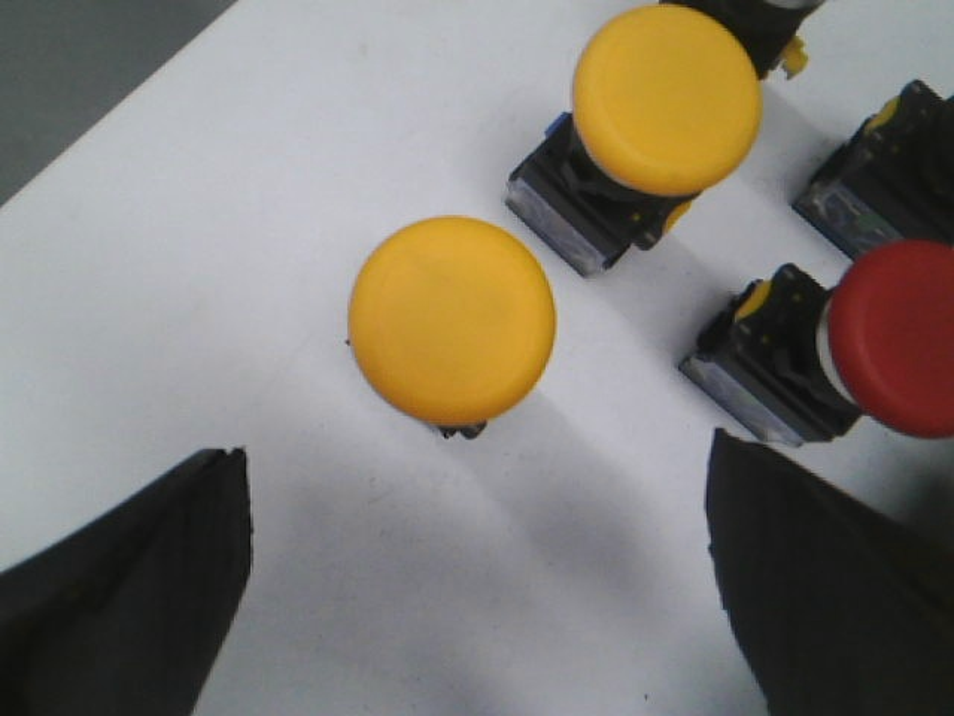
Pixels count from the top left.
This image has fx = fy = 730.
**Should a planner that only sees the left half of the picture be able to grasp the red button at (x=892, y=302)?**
no

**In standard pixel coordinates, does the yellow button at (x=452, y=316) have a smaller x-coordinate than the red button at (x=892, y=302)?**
yes

